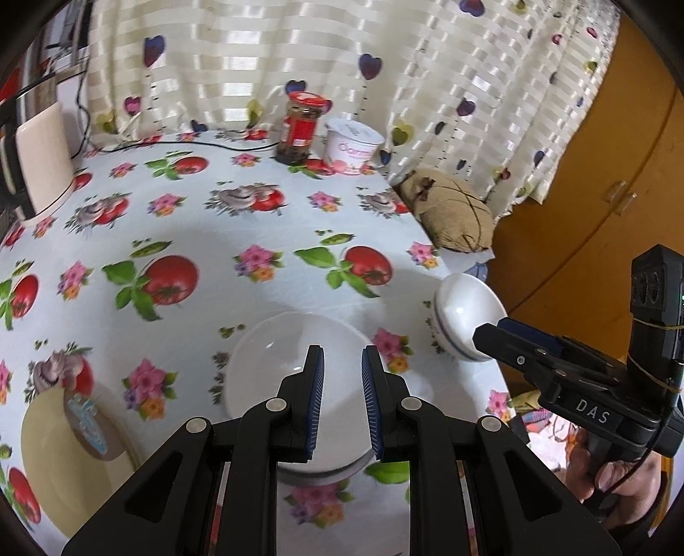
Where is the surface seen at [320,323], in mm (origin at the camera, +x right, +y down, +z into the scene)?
(-14, 27, 193)

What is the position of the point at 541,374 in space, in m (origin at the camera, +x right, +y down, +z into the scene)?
(0.107, 0.046, 0.105)

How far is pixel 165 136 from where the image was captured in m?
0.406

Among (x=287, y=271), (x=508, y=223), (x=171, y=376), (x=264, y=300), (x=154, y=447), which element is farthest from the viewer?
(x=508, y=223)

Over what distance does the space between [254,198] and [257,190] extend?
0.020 m

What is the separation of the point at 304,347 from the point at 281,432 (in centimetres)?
11.7

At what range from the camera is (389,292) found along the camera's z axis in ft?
1.082

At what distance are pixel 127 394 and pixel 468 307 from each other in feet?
1.279

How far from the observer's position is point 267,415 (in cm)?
7.2

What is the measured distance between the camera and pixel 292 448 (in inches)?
2.52

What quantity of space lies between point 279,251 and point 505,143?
2.712 feet

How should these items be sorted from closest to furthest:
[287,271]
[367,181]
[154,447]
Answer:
[154,447], [287,271], [367,181]

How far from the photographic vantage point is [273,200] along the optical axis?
37.1 centimetres

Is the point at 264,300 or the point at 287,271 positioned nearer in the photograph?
the point at 264,300

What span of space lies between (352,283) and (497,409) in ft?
0.832

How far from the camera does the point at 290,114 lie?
371 millimetres

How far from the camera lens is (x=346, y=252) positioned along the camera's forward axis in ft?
1.145

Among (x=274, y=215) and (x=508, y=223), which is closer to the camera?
(x=274, y=215)

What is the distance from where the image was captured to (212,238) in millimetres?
295

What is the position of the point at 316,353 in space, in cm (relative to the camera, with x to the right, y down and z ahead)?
(-1.0, 3.0, 11.4)

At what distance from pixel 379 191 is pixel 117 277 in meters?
0.454

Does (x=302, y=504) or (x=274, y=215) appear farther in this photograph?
(x=274, y=215)

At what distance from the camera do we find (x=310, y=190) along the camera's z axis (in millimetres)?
413
